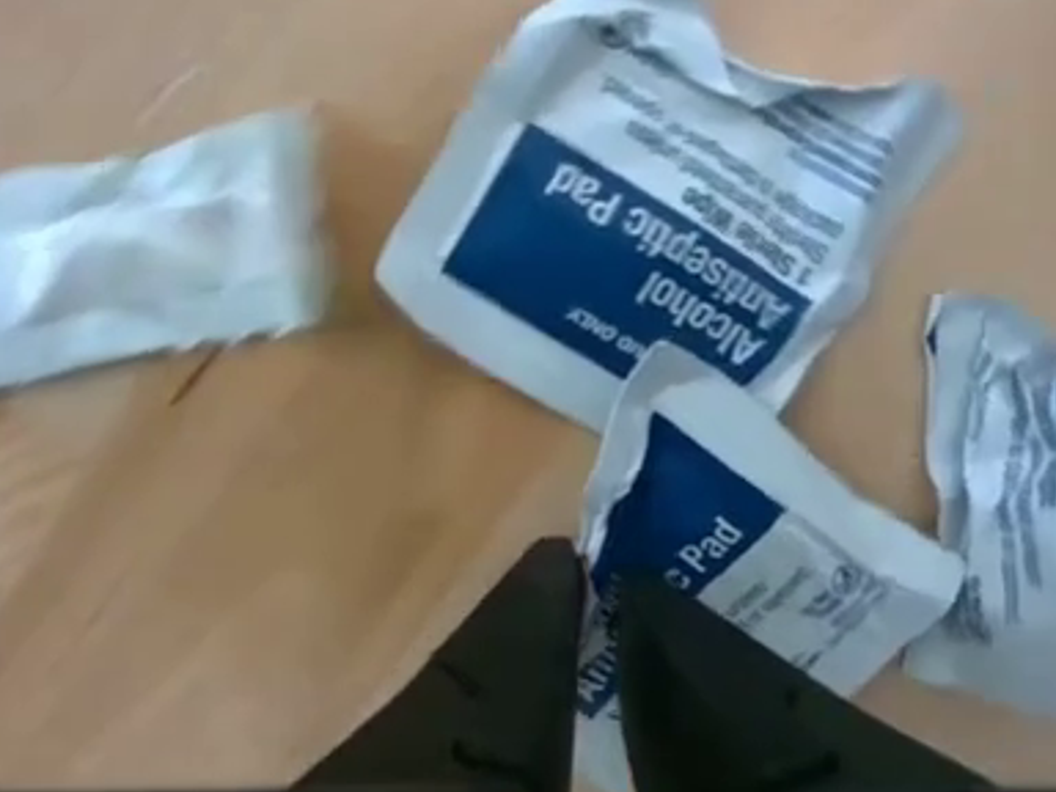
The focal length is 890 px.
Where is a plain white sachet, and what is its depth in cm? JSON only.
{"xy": [34, 273], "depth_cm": 7.8}
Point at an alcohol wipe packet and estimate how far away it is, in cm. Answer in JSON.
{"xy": [669, 191], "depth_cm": 7.7}
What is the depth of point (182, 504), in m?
0.09
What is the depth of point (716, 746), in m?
0.07
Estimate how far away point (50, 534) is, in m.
0.09
